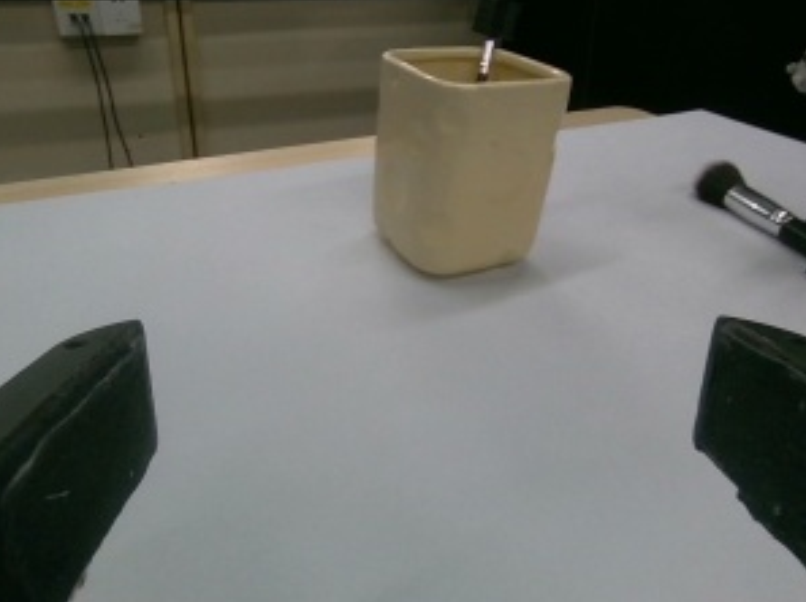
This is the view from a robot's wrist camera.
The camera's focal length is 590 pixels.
Q1. Trading the positions of the silver ferrule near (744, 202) and the cup, which of them, the cup or the silver ferrule, moves to the right?
A1. the cup

Q2. Dragging the mouse pointer from the silver ferrule to the cup in this image, which way would it move, right or left?
A2. left

